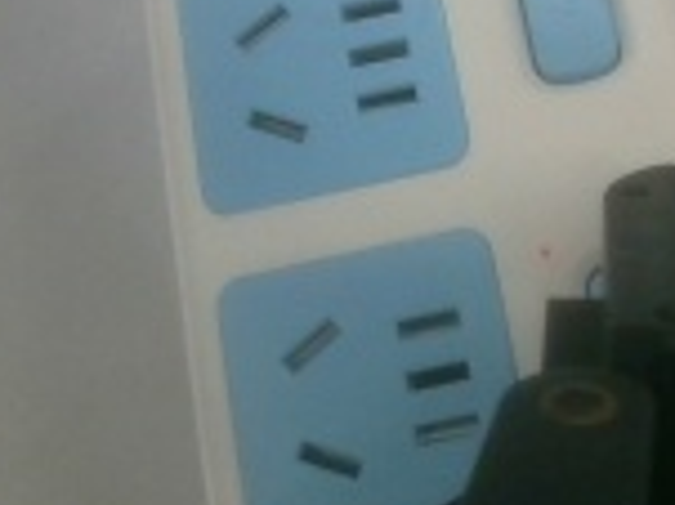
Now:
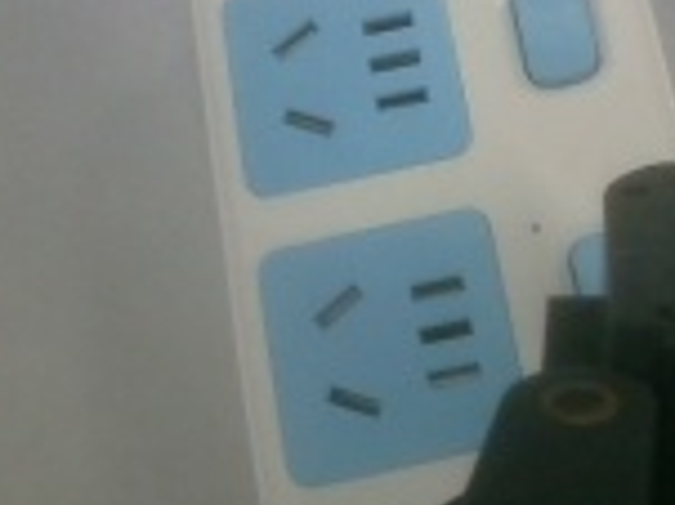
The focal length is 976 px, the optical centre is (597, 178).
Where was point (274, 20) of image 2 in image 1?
[238, 4]
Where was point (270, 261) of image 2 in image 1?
[232, 291]
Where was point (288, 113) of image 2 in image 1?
[254, 115]
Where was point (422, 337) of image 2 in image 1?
[410, 383]
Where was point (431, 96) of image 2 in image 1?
[421, 94]
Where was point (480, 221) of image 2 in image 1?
[479, 243]
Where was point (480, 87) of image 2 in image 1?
[479, 83]
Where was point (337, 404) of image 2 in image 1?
[309, 462]
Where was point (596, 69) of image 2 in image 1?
[616, 62]
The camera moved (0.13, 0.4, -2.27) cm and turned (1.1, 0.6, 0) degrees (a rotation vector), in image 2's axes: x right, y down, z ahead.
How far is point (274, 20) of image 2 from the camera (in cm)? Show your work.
In image 1: (238, 4)
Lens distortion: small
With the camera's turn undone = (238, 4) rotated by (-1.1, -0.6, 0) degrees = (228, 23)
Disparity in x = 228 - 274 = -46 px
Pixels from centre = 228 - 597 = -369 px
Depth = (focal length × move right - pixels from centre × move ahead) / disparity = (976 × 0.13 - (-369) × (-2.27)) / (-46) = (126.88 - 837.63) / (-46) = -710.75 / (-46) = 15.5 cm
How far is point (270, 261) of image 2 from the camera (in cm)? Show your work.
In image 1: (232, 291)
Lens distortion: small
With the camera's turn undone = (232, 291) rotated by (-1.1, -0.6, 0) degrees = (219, 311)
Disparity in x = 219 - 270 = -51 px
Pixels from centre = 219 - 597 = -378 px
Depth = (focal length × move right - pixels from centre × move ahead) / disparity = (976 × 0.13 - (-378) × (-2.27)) / (-51) = (126.88 - 858.06) / (-51) = -731.18 / (-51) = 14.3 cm
